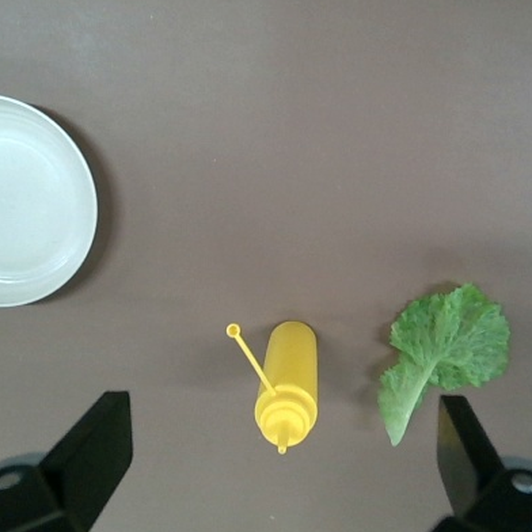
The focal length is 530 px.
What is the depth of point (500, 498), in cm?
9.9
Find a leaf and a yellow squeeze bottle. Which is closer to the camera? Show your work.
Leaf: pixel (451, 338), depth ≈ 51.0 cm
Yellow squeeze bottle: pixel (285, 410), depth ≈ 38.1 cm
Comparison: 38.1 < 51.0
Closer to the camera: yellow squeeze bottle
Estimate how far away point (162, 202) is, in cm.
50.5
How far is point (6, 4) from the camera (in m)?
0.473
